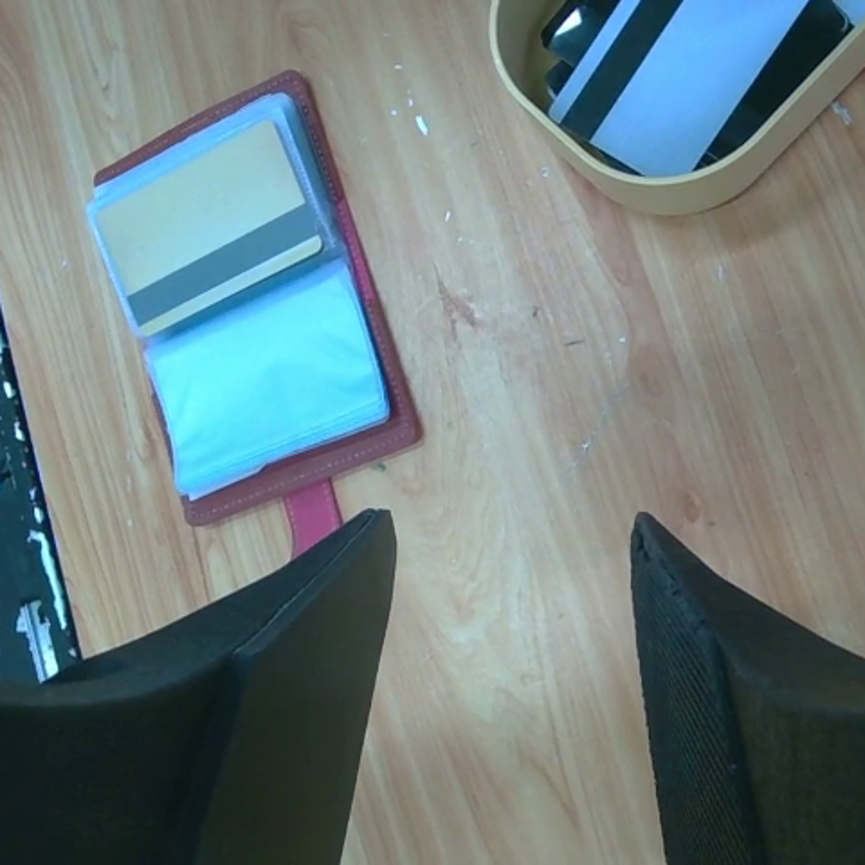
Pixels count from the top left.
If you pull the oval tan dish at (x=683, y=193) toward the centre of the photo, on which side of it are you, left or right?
left
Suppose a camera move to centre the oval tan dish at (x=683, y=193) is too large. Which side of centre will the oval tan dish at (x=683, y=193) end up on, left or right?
left
